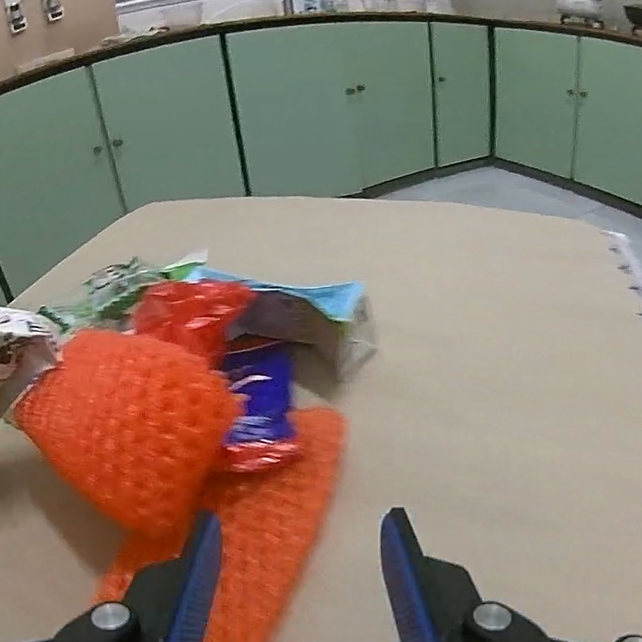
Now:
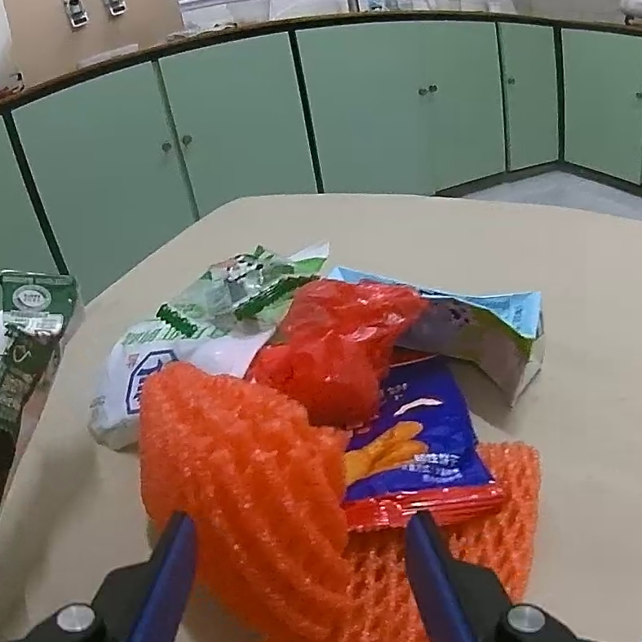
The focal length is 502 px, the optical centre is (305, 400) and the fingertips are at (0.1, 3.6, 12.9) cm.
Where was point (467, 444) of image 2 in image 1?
[281, 409]
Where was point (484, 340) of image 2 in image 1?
[315, 325]
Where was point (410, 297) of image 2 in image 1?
[240, 290]
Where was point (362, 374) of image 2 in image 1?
[193, 356]
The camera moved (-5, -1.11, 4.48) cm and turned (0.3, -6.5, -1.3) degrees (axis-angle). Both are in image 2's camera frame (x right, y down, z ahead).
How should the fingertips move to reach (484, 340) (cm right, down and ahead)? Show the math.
Match in image 1: (315, 325)
Lens distortion: too large to triangulate
Estimated depth: about 22.9 cm
Right of the camera: about 8.6 cm
Down from the camera: about -2.9 cm
Offset = (right, down, depth) - fingertips = (8.6, -2.9, 22.9) - (0.1, 3.6, 12.9) = (8.5, -6.5, 10.0) cm
Between the fingers? no
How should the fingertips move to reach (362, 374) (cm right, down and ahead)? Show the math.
Match in image 1: (193, 356)
Lens distortion: small
With the camera's turn undone = (193, 356) rotated by (-0.3, 6.5, 1.3) degrees = (253, 358)
Parallax in x = 253 - 362 = -109 px
Pixels from centre = 253 - 305 = -52 px
Depth = (focal length * move right - pixels from centre * move ahead) / parallax = (502 * (-5) - (-52) * 4.48) / (-109) = (-2510 - (-232.96)) / (-109) = -2277.04 / (-109) = 20.9 cm
Right of the camera = (x - centre x) * depth / focal length = (362 - 305) * 20.9 / 502 = 2.4 cm
Down from the camera = (y - centre y) * depth / focal length = (374 - 400) * 20.9 / 502 = -1.1 cm
Offset = (right, down, depth) - fingertips = (2.4, -1.1, 20.9) - (0.1, 3.6, 12.9) = (2.3, -4.7, 8.0) cm
Between the fingers? no
